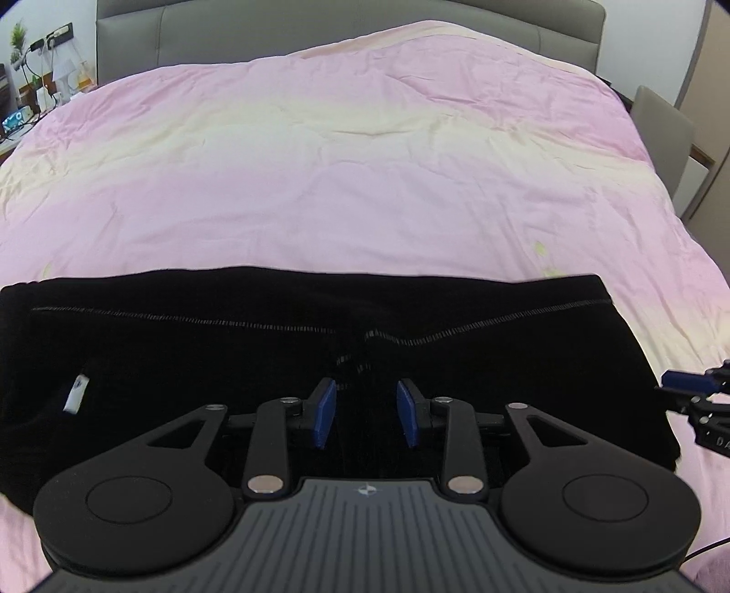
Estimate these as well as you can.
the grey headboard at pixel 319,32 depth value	74 cm.
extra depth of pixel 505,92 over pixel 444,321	37 cm.
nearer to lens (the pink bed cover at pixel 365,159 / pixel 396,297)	Pixel 396,297.
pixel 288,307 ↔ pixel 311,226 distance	13 cm.
